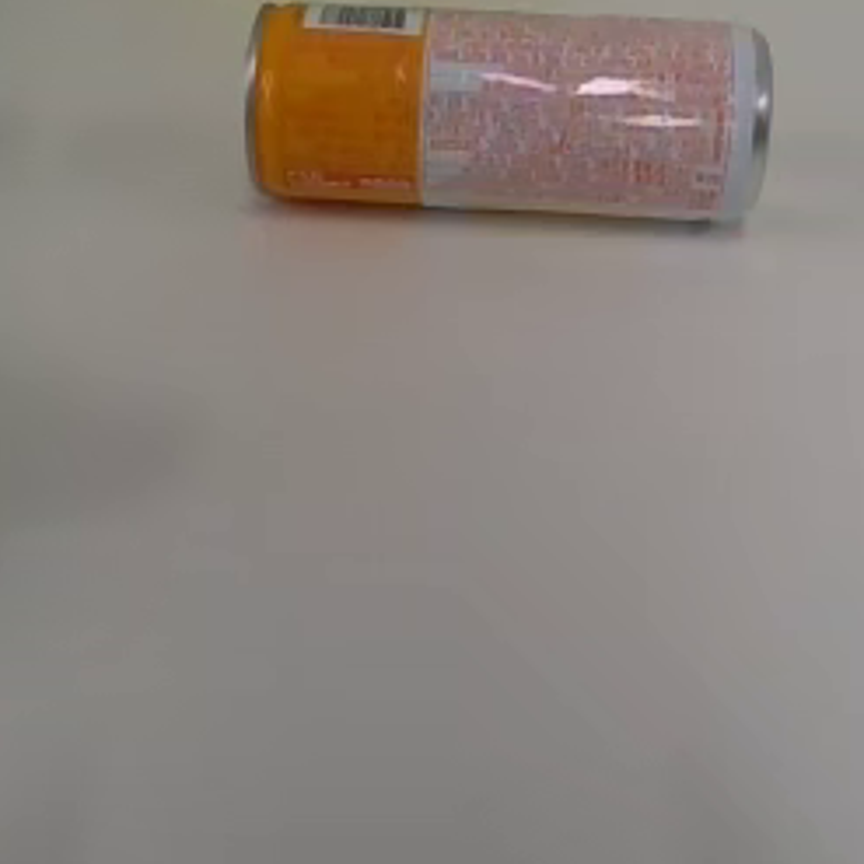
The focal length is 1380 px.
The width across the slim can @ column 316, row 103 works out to 0.050m.
